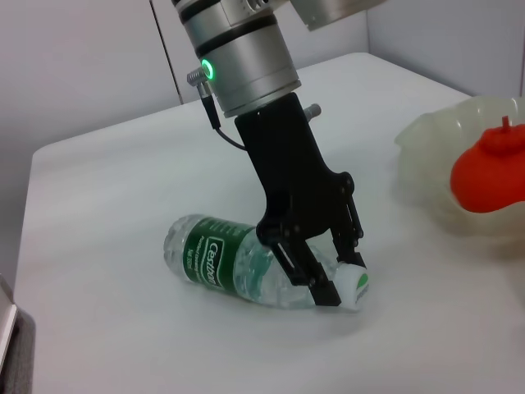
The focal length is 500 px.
Q: Depth to the white cap at (354, 289), please. A rough figure will do. Reply in plain English.
A: About 37cm from the camera.
Q: teleop here, will the white cap at (354, 289) fit between the pads at 5cm open?
A: Yes
